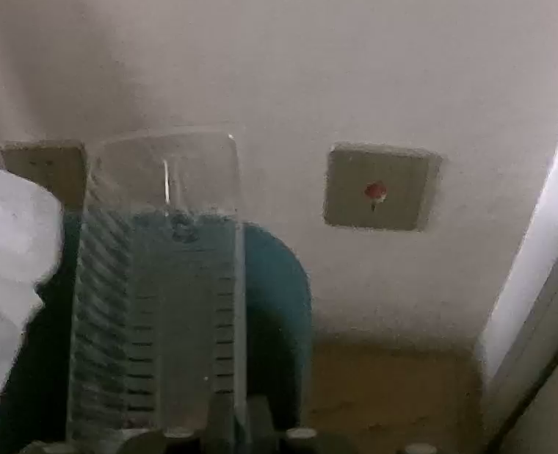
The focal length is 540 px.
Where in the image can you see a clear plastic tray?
(158, 288)

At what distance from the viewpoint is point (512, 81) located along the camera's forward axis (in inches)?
14.32

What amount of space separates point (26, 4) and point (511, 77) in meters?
0.35

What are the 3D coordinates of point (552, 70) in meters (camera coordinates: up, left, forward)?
(0.117, -0.198, 0.351)

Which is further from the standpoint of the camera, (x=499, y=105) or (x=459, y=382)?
(x=459, y=382)

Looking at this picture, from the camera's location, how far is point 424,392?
21.07 inches

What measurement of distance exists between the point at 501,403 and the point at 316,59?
40.9cm

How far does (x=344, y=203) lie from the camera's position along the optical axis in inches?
17.96

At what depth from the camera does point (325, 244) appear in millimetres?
492

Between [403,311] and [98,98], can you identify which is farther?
[403,311]

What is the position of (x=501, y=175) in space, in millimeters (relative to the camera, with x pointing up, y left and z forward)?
(45, -181, 420)

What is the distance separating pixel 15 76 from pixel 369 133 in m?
0.28

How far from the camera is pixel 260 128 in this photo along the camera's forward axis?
417 mm

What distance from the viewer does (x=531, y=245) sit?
1.441 ft

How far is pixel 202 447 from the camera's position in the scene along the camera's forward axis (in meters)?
0.10

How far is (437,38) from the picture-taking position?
1.155 feet

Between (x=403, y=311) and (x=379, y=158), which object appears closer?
(x=379, y=158)

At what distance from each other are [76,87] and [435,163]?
0.940 ft
